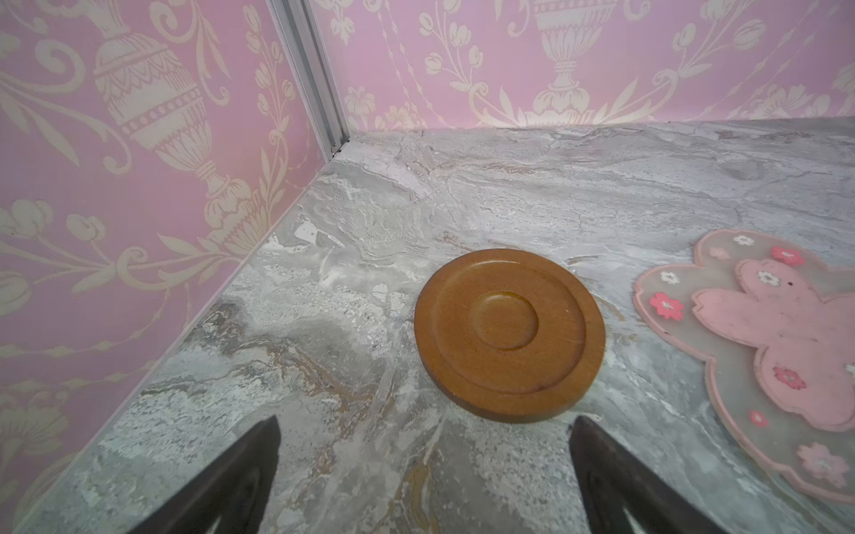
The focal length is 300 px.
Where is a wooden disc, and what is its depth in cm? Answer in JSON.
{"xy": [509, 319], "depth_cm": 18.8}
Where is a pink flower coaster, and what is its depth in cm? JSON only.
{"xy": [767, 325], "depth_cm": 16.6}
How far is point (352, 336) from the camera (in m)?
0.200
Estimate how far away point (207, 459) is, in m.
0.160
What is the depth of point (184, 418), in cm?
17.7
